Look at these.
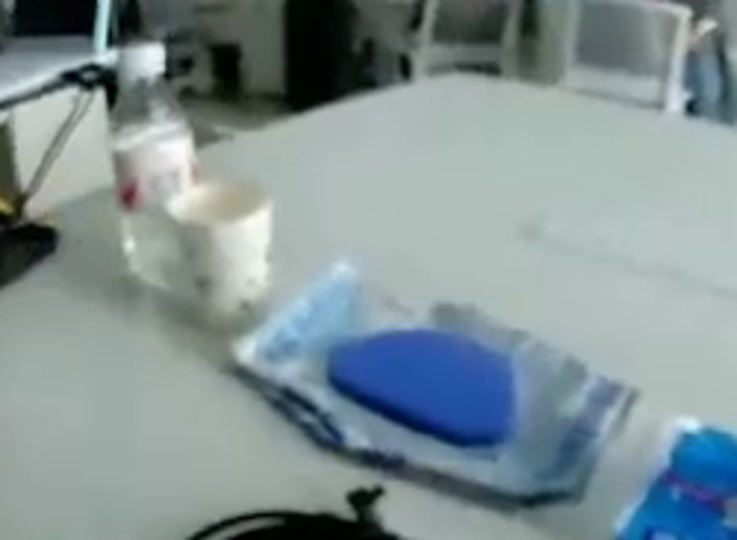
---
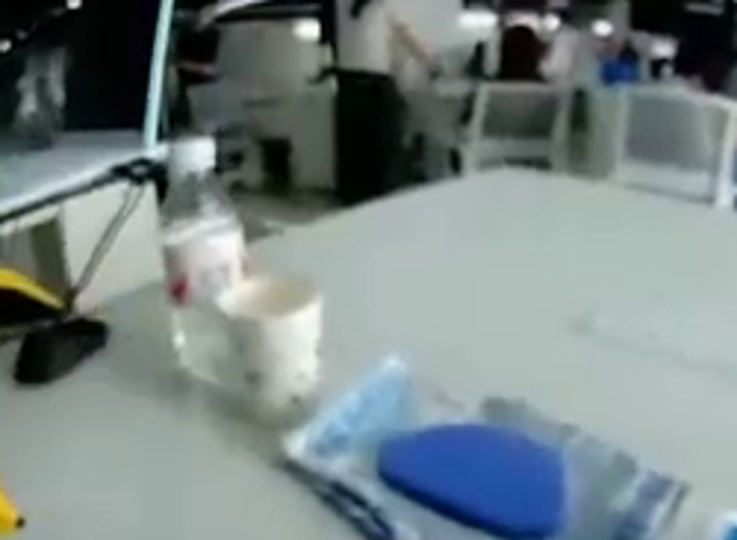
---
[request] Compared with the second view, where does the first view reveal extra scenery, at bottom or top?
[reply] bottom
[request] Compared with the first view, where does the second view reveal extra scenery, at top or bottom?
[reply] top
